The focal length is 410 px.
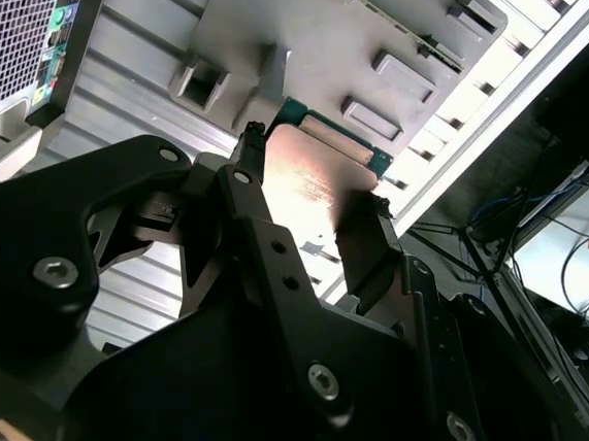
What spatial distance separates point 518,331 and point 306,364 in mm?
1184

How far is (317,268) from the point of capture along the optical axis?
494 mm

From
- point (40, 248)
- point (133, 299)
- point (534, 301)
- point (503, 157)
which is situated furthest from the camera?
point (534, 301)

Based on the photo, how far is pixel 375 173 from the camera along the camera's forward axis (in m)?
0.146

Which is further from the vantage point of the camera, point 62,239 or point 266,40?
point 266,40

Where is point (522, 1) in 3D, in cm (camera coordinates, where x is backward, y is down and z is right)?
(-32.8, -17.7, 18.4)

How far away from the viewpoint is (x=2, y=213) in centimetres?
6.6

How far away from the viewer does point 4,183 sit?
0.235ft

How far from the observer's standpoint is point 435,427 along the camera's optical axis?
0.067 meters

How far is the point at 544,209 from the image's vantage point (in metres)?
1.290

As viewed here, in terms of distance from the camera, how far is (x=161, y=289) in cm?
51.4

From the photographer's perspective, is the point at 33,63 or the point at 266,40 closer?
the point at 33,63

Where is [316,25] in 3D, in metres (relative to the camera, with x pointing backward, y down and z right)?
(-0.332, -0.161, 0.018)

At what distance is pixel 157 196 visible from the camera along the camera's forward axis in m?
0.100

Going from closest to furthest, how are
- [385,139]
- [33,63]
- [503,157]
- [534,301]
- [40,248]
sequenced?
1. [40,248]
2. [33,63]
3. [385,139]
4. [503,157]
5. [534,301]

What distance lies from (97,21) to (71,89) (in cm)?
6.2

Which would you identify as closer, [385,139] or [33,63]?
[33,63]

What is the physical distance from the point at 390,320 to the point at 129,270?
17.92 inches

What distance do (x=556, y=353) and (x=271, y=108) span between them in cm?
122.0

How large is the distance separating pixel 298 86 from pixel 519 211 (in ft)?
3.628

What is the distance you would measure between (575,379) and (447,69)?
1067mm

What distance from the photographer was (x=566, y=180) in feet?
3.683

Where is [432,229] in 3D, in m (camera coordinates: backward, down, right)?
(-1.390, 0.029, 0.463)
